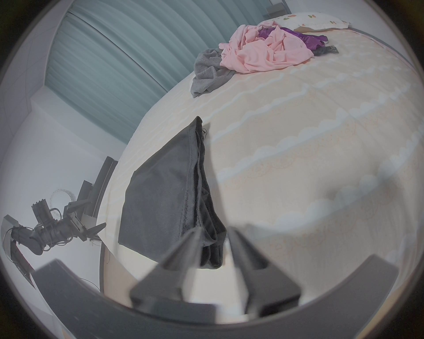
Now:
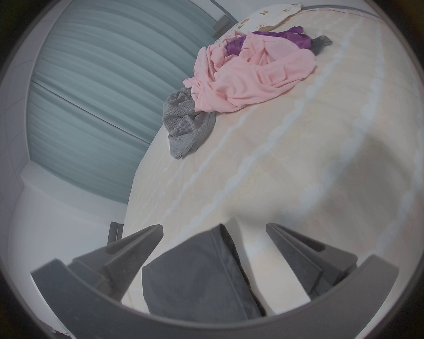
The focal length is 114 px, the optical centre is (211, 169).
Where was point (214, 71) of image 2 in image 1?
[244, 43]
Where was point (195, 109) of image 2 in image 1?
[220, 64]
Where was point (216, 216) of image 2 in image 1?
[209, 120]
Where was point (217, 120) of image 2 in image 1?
[233, 77]
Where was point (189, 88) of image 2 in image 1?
[222, 49]
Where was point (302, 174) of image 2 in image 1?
[263, 101]
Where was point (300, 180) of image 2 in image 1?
[260, 103]
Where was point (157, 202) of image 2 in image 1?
[166, 125]
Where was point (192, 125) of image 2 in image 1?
[214, 73]
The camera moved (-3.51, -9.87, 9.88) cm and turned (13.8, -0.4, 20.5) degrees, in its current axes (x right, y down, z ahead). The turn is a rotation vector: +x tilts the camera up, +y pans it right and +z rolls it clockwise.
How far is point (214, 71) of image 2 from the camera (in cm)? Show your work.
Same point in image 1: (244, 43)
Lens distortion: too large to triangulate
Estimated depth ≈ 21.6 cm
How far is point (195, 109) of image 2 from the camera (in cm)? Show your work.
Same point in image 1: (220, 64)
Lens distortion: too large to triangulate
Estimated depth ≈ 22.2 cm
